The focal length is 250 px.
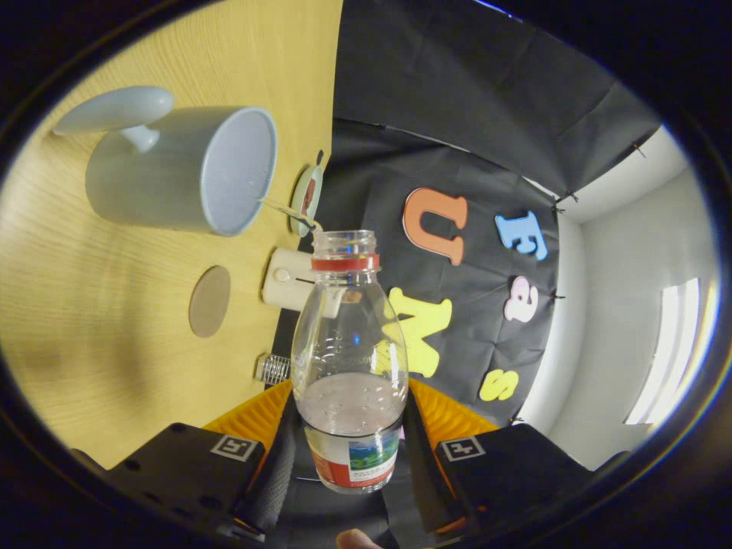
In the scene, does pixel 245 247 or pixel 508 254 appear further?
pixel 508 254

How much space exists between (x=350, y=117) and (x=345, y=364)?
1.169 metres

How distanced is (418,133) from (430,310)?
907mm

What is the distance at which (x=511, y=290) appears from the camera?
3.507 feet

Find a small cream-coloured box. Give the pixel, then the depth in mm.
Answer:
(287, 278), 479 mm

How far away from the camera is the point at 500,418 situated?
1.033 meters

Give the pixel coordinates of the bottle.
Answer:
(349,358)

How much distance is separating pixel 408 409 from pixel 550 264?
153.1 centimetres

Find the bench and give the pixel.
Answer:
[106, 329]

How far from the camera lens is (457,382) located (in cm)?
95.8

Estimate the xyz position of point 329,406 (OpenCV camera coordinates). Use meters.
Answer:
(-0.015, 0.066, 0.095)

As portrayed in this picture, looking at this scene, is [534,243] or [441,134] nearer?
[441,134]

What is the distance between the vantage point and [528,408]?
116.1 cm

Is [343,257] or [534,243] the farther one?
[534,243]

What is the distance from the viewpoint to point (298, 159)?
507 mm

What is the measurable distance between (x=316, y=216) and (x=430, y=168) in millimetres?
574

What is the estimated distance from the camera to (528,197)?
115.2 cm

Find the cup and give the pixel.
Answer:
(182, 169)

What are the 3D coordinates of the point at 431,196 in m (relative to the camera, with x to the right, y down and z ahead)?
(0.278, -0.378, 0.986)

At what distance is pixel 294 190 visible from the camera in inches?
21.50

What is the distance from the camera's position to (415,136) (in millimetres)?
999

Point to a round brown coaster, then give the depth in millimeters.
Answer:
[210,301], 275 millimeters
